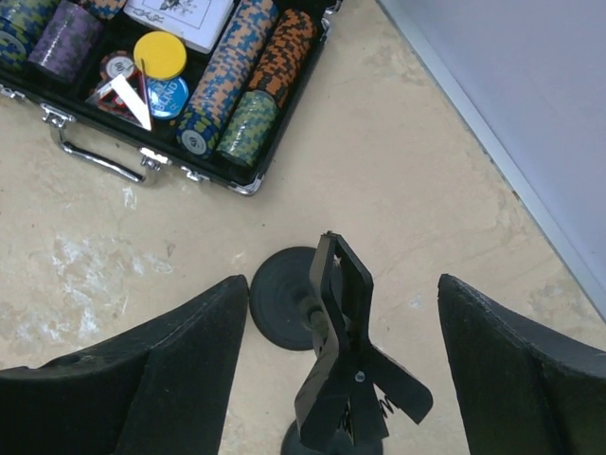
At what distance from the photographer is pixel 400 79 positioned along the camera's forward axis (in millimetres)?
479

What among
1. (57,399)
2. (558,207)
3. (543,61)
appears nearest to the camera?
(57,399)

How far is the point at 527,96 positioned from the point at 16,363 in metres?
0.58

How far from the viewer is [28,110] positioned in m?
0.44

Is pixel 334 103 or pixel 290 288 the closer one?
pixel 290 288

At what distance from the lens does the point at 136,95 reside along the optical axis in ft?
1.41

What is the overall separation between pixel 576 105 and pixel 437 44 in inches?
7.08

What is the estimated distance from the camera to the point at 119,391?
80 millimetres

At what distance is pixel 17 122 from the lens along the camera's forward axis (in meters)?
0.44

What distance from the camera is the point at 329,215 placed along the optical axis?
458 millimetres

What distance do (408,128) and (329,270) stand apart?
370 mm

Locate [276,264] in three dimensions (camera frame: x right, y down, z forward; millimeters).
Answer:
(-27, 39, 436)

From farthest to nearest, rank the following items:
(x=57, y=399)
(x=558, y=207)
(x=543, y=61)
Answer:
(x=558, y=207) > (x=543, y=61) > (x=57, y=399)

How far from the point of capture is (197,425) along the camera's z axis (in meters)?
0.11

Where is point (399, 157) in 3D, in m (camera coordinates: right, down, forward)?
(0.112, -0.081, 0.471)

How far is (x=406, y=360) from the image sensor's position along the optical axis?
453 mm

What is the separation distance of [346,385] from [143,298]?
33.8cm

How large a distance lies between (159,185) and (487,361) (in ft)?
1.32

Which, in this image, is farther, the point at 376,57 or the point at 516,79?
the point at 376,57

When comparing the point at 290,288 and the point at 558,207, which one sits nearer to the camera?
the point at 290,288

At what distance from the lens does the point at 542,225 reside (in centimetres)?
48.4

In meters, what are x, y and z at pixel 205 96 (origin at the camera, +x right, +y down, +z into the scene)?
(-0.093, -0.127, 0.409)

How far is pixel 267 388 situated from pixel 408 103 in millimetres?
357
